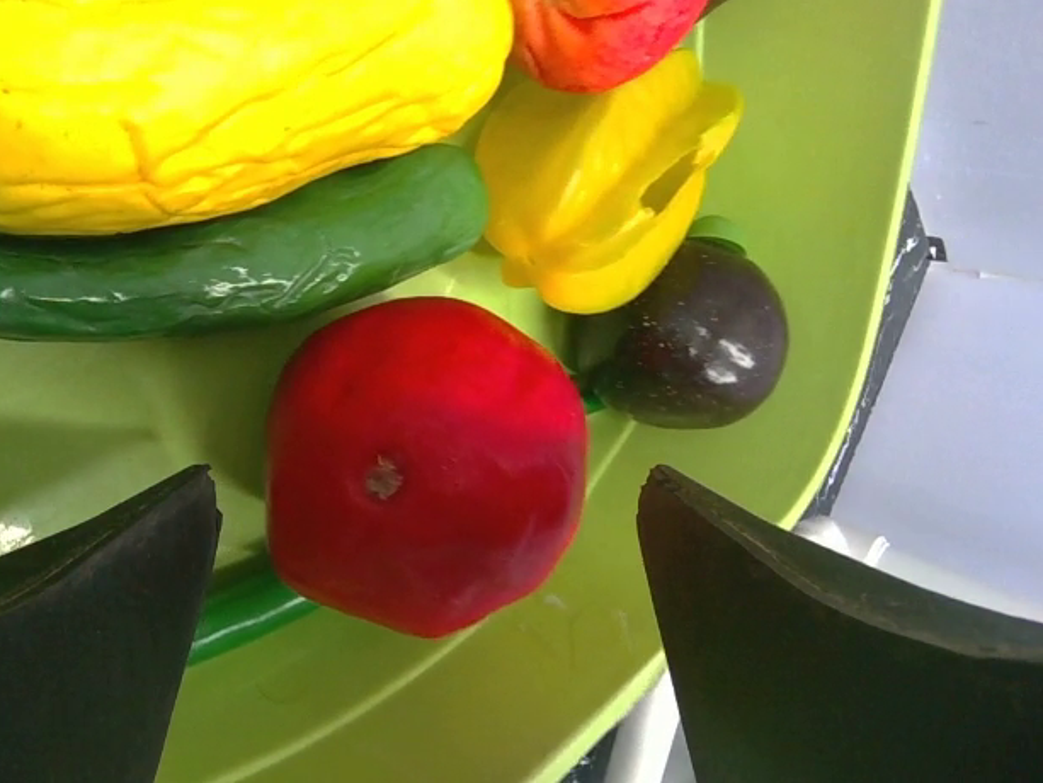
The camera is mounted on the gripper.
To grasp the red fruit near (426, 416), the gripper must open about 6.5 centimetres.
